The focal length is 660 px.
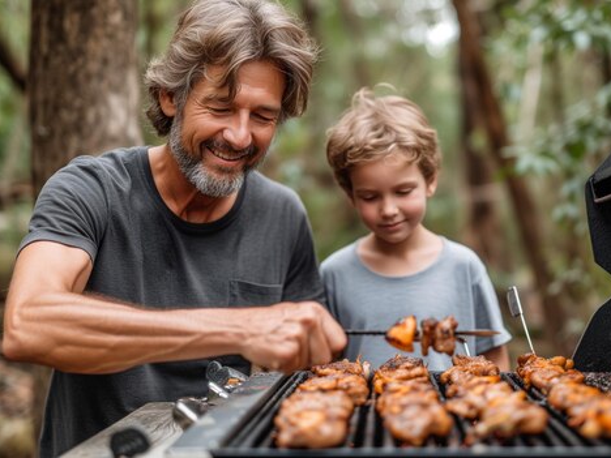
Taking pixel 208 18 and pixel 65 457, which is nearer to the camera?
pixel 65 457

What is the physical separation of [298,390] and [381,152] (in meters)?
1.44

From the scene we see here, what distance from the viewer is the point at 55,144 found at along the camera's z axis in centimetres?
384

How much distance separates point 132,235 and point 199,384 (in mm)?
730

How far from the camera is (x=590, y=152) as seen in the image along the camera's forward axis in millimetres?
5149

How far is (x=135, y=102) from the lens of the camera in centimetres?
401

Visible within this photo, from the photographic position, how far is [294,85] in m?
3.19

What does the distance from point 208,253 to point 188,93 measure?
75cm

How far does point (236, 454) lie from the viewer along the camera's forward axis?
5.43 feet

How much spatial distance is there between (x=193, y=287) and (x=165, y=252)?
207mm

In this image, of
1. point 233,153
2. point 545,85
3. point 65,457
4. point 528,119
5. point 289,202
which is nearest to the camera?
point 65,457

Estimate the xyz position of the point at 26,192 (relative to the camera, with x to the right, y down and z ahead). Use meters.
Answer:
(-3.58, -0.47, 8.78)

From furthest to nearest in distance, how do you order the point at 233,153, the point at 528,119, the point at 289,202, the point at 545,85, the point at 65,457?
the point at 545,85, the point at 528,119, the point at 289,202, the point at 233,153, the point at 65,457

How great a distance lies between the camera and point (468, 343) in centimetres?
330

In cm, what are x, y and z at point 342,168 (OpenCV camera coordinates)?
(20, -32, 351)

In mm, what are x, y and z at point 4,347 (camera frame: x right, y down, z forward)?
(-976, 386, 2222)

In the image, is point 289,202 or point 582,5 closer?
point 289,202

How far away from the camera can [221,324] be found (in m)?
2.15

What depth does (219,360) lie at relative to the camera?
3115 millimetres

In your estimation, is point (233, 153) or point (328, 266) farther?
point (328, 266)

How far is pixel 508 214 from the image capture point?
1640cm

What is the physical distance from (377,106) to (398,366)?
5.21 feet

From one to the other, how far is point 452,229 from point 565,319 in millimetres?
7941
